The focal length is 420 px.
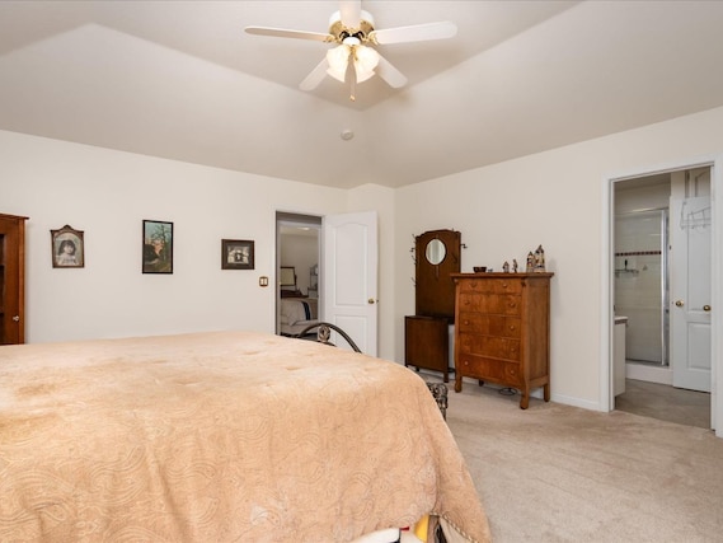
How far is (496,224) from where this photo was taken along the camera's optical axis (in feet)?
15.5

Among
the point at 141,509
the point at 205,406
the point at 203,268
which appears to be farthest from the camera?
the point at 203,268

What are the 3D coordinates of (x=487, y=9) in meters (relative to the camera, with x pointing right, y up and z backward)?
(0.84, 1.74, -2.82)

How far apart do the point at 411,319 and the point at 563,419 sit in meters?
2.13

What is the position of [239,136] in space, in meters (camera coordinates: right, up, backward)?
(-1.27, 1.40, -4.37)

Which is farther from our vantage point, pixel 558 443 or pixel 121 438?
pixel 558 443

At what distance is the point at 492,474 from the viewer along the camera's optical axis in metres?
2.56

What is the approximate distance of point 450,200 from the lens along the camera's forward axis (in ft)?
17.1

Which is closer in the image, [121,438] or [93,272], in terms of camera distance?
[121,438]

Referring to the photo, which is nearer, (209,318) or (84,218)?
(84,218)

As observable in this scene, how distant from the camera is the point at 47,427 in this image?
40.9 inches

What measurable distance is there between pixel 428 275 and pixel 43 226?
13.2 ft

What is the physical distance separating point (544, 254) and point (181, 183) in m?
3.86

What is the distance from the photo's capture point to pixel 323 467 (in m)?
1.36

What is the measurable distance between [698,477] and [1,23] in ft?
16.9

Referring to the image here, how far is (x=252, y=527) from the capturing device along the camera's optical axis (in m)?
1.19

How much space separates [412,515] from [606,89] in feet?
11.2

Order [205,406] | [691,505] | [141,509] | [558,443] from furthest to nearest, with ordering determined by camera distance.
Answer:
[558,443]
[691,505]
[205,406]
[141,509]

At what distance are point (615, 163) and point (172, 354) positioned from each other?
3.89 meters

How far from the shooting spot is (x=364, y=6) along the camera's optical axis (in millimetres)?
2826

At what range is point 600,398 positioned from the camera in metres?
3.87

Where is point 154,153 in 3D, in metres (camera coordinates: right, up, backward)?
(-2.09, 1.19, -4.25)

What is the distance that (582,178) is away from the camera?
402cm
